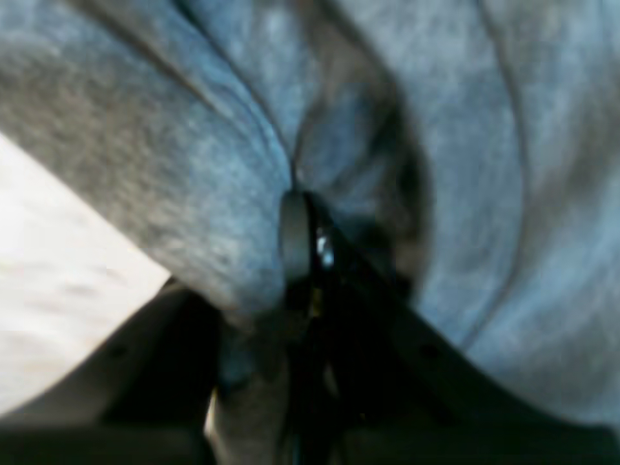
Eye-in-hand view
[request] Report the depth value at pixel (154, 70). I need it in millimetres.
[reply] Looks like 73 millimeters.
[request] I want to know how far pixel (186, 106) is from pixel (193, 66). I need it in millimetres.
[reply] My estimate is 9 millimeters.
[request] Report the depth value at pixel (97, 272). I need it in millimetres.
[reply] The depth is 138 millimeters.
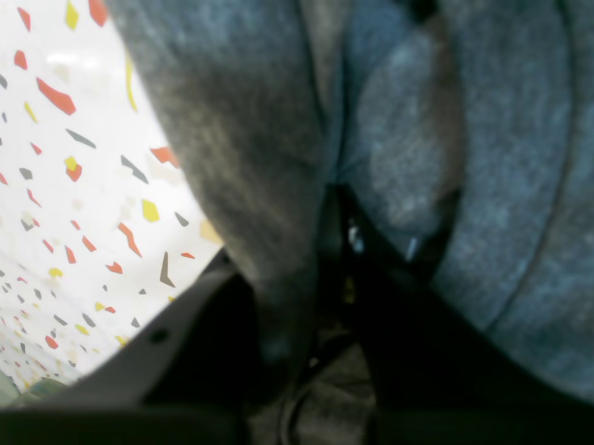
[request] Report the depth value at pixel (124, 300). I need it in millimetres.
[reply] Looks like 196 millimeters.
[request] I want to know how far pixel (129, 85) is from pixel (124, 300). I need it in millimetres.
[reply] My estimate is 124 millimeters.
[request] Report the depth value at pixel (50, 116). I need it in millimetres.
[reply] The depth is 148 millimeters.
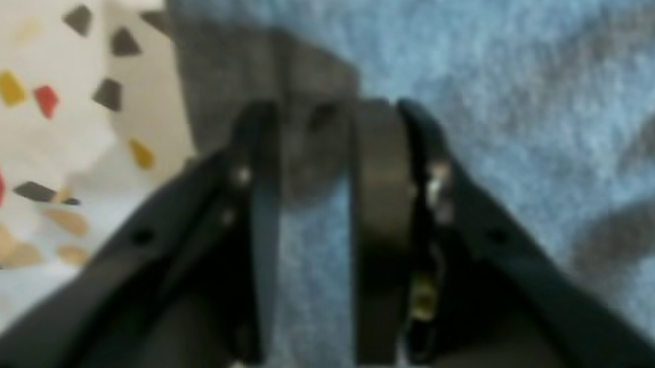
[request] Report the depth value at pixel (97, 283). I need it in millimetres.
[reply] Looks like 76 millimeters.
[request] I want to know how far pixel (633, 204) is from pixel (636, 313). I need it in millimetres.
[reply] My estimate is 34 millimeters.
[request] Report the depth value at pixel (405, 8). I need it in millimetres.
[reply] The depth is 131 millimeters.
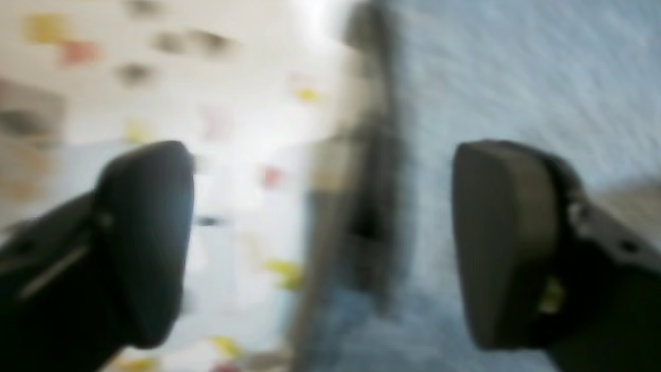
[request] Report the depth value at pixel (656, 124). I need it in millimetres.
[reply] Looks like 173 millimeters.
[request] I want to know how far pixel (649, 31) is from pixel (303, 67). I need it in millimetres.
[reply] My estimate is 116 millimeters.
[request] Report the depth value at pixel (303, 67). I need it in millimetres.
[reply] The depth is 152 millimeters.
